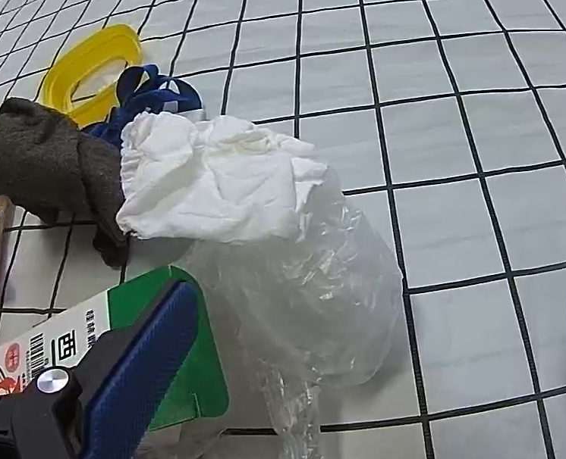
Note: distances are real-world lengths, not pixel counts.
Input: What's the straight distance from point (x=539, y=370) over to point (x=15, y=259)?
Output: 24 centimeters
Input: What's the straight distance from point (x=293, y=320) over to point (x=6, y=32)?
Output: 43 centimeters
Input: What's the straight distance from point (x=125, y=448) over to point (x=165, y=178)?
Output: 9 centimeters
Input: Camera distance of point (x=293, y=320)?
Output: 13 centimeters
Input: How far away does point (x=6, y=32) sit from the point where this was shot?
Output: 37 centimeters
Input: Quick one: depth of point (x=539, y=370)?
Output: 13 centimeters
